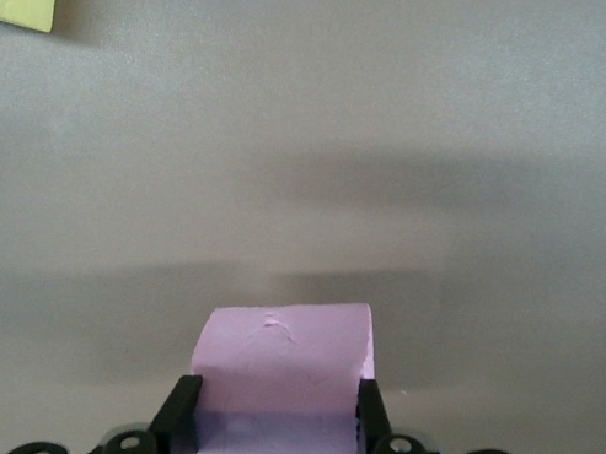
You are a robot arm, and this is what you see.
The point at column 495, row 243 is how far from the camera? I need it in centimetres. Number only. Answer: 28.5
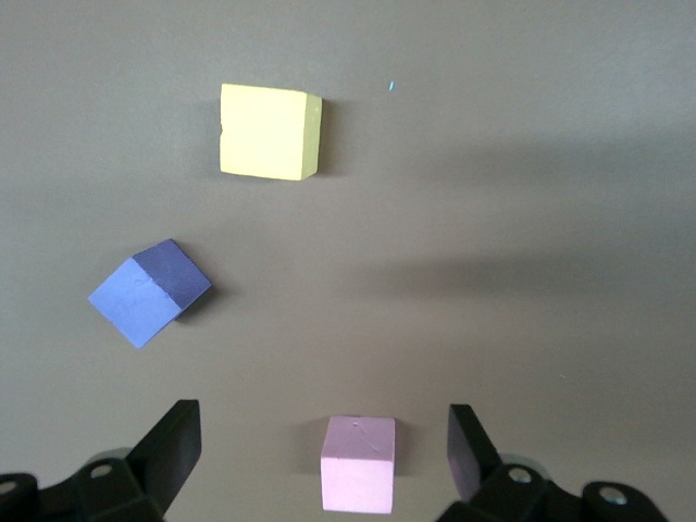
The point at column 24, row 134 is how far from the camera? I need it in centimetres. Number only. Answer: 37.0
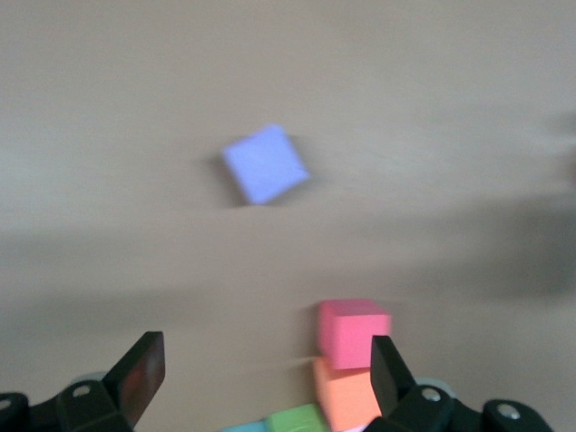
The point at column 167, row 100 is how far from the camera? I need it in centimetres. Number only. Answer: 39.4
